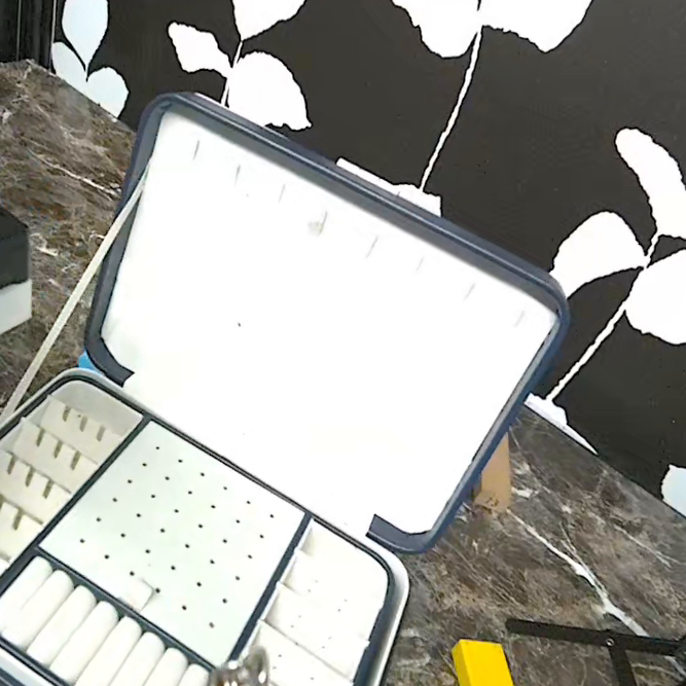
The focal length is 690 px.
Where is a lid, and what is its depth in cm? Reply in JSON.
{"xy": [340, 339], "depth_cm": 38.0}
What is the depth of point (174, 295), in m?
0.392
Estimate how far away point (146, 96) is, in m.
0.812
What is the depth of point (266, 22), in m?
0.682
